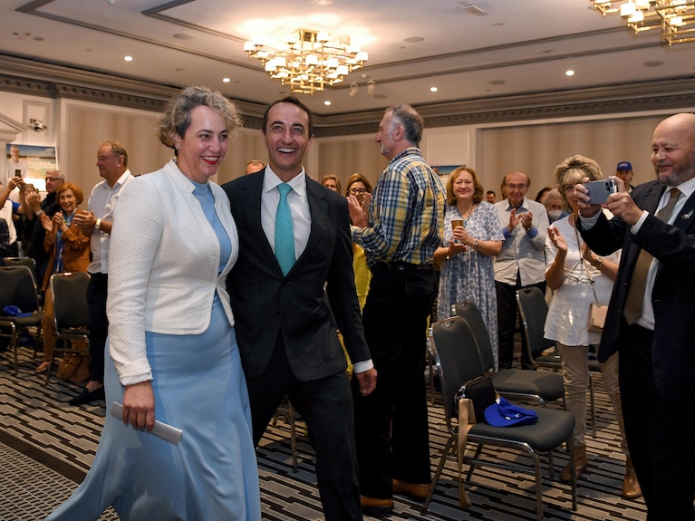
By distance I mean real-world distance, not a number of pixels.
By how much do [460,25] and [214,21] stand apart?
2976 millimetres

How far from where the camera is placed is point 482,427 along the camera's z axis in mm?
3125

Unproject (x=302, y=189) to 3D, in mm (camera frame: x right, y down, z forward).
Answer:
(-158, -246, 2438)

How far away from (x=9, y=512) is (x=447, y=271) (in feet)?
9.88

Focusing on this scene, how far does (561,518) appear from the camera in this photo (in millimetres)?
3268

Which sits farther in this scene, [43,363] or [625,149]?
[625,149]

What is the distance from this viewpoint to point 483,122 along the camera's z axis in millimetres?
13609

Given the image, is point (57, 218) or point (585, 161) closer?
point (585, 161)

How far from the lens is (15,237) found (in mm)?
7981

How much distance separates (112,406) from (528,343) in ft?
9.78

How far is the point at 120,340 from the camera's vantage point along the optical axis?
195cm

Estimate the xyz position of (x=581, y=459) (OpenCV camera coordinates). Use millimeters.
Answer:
(1311, 1118, 3916)

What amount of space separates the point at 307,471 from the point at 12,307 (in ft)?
12.4

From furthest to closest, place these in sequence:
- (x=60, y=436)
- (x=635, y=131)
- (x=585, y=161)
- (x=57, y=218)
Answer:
(x=635, y=131), (x=57, y=218), (x=60, y=436), (x=585, y=161)

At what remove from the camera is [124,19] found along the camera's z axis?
8.42 m

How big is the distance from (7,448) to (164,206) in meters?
2.95

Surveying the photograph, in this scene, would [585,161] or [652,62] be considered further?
[652,62]

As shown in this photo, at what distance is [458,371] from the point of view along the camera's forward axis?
326cm

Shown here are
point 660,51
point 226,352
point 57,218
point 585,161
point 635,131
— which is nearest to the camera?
point 226,352

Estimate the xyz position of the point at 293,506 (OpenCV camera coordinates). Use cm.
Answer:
(-26, 119, 338)

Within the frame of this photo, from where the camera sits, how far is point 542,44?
9257 millimetres

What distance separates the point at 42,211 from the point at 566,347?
5.10 metres

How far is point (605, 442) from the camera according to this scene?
451 centimetres
